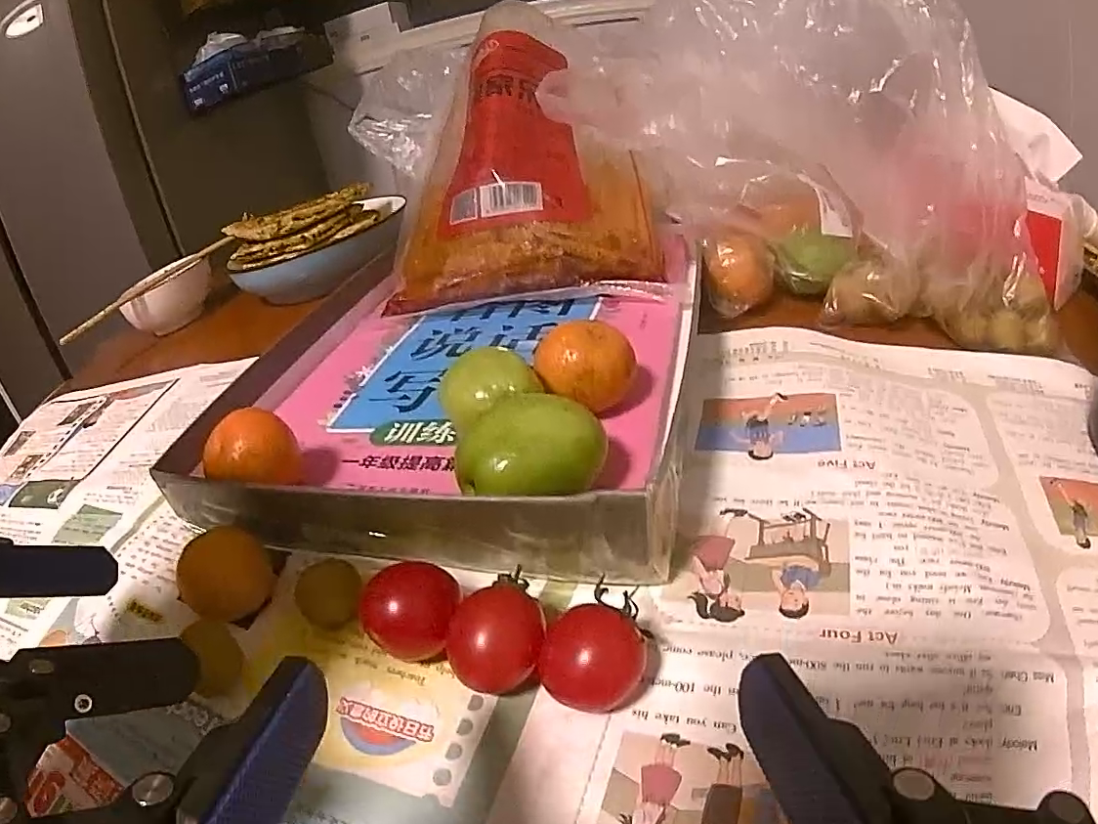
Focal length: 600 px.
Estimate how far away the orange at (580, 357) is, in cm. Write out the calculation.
True size ≈ 4.1 cm
Opposite edges: (542, 339), (631, 383)
Apparent size = √((631 − 542)² + (383 − 339)²) = 99 px
Depth = focal length × true size / apparent size = 600 × 4.1 / 99 = 24.8 cm
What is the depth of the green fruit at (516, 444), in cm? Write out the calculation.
True size ≈ 4.9 cm
Opposite edges: (457, 444), (607, 444)
Apparent size = 607 − 457 = 150 px
Depth = focal length × true size / apparent size = 600 × 4.9 / 150 = 19.6 cm
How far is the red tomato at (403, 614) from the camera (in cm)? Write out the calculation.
True size ≈ 3.0 cm
Opposite edges: (390, 653), (423, 562)
Apparent size = √((423 − 390)² + (653 − 562)²) = 97 px
Depth = focal length × true size / apparent size = 600 × 3.0 / 97 = 18.6 cm
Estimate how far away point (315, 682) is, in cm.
10.9
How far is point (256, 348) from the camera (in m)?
0.429
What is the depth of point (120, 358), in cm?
52.2
